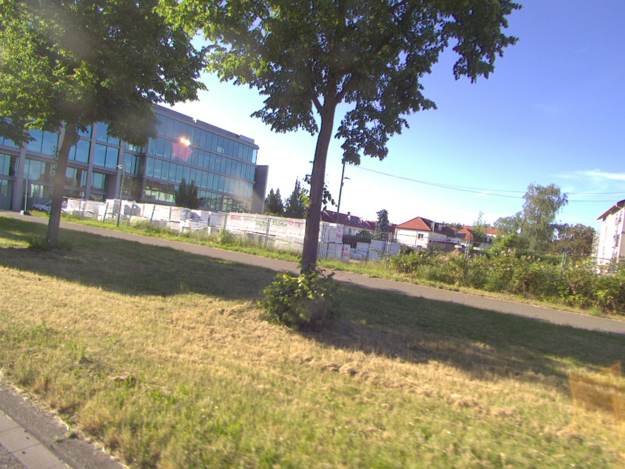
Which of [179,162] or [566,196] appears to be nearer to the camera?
[566,196]

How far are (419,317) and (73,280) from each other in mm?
7653

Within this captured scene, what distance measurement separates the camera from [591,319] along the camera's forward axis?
11.2 m

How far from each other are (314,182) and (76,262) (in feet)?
27.3

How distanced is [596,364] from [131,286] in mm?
9255

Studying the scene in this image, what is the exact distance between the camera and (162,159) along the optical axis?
214 ft

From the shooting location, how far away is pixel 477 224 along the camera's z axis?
32.3 m

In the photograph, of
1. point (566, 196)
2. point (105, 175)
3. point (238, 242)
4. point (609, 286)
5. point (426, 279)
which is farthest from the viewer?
point (105, 175)

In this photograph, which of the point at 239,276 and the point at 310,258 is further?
the point at 239,276

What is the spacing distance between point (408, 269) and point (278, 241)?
24.9 ft

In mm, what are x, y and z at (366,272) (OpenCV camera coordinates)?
(2372, 1595, 16852)

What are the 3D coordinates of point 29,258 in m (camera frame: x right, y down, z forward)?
(-8.00, 0.66, 11.36)

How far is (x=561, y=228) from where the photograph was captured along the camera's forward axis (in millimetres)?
46927

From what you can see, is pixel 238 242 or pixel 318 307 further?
pixel 238 242

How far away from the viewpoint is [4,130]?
54.7 feet

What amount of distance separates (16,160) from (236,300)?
2339 inches

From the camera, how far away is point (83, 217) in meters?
35.9

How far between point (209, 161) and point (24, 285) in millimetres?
67640

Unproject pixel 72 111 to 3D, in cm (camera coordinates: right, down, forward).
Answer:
(-719, -356, 1210)

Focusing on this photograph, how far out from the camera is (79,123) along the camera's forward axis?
45.6 ft

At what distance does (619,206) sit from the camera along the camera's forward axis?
150ft

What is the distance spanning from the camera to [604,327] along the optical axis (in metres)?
10.1

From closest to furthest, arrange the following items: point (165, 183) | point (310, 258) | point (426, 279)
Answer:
point (310, 258) < point (426, 279) < point (165, 183)
